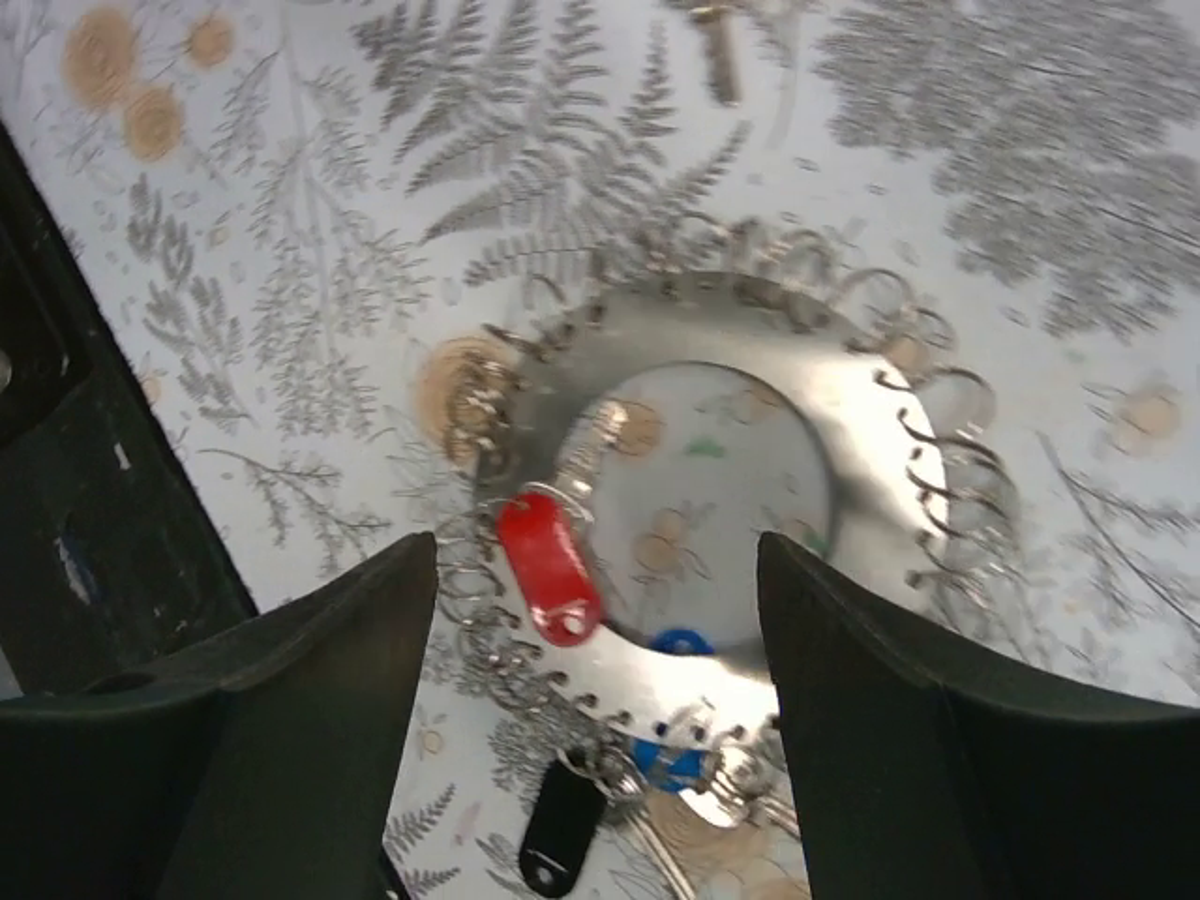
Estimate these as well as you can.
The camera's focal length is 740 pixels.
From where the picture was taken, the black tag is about 230 mm away.
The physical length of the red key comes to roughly 48 mm.
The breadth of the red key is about 21 mm.
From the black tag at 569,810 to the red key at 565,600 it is 68 mm.
